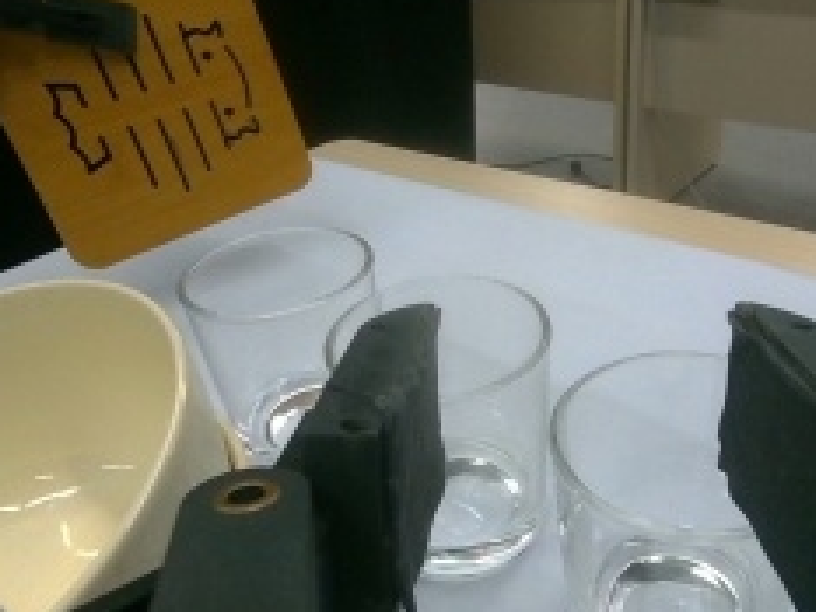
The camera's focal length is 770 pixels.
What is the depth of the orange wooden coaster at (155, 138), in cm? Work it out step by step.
Physical span ≈ 14.0 cm
Opposite edges: (12, 140), (269, 47)
Span in the image = sqrt((269 - 12)^2 + (140 - 47)^2) = 273 px
Distance from the camera = focal length * physical span / span in the image = 770 * 14.0 / 273 = 39.5 cm
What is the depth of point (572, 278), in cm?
44.8
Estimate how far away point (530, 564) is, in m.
0.27
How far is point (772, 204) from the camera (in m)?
2.12
